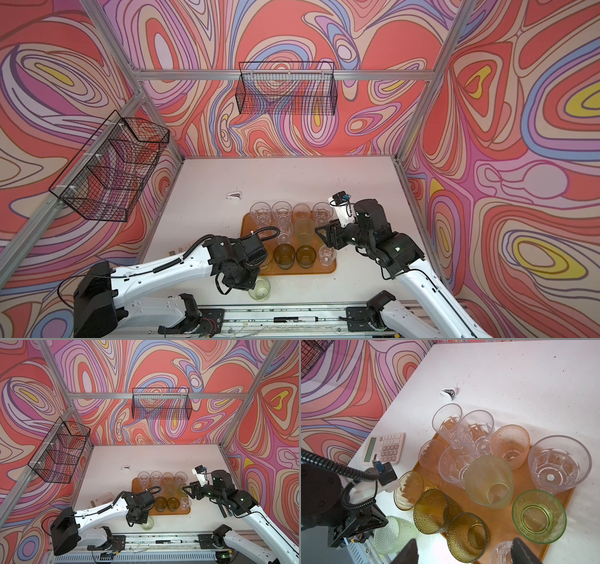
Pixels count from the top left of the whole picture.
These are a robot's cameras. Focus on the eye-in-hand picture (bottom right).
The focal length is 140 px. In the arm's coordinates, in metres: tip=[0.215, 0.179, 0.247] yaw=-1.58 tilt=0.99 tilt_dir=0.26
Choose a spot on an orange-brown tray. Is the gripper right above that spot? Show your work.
Orange-brown tray: at (501, 521)
Spot straight below the gripper: (499, 543)
Error right in the picture: about -0.001 m
Error up in the picture: about 0.039 m
Picture right, in the arm's axes = (cos(yaw), sin(yaw)) = (cos(-1.58), sin(-1.58)) = (-0.009, -1.000)
Picture up, in the arm's axes = (-sin(yaw), cos(yaw)) = (1.000, -0.009)
Move = error right * picture right + error up * picture up = -0.001 * (-0.009, -1.000) + 0.039 * (1.000, -0.009) = (0.039, 0.001) m
Target = tip + move = (0.215, 0.179) + (0.039, 0.001) = (0.254, 0.180) m
Distance to move = sqrt(0.039^2 + 0.001^2) = 0.039 m
Lined up (within 0.02 m)? 0.039 >= 0.02, so no
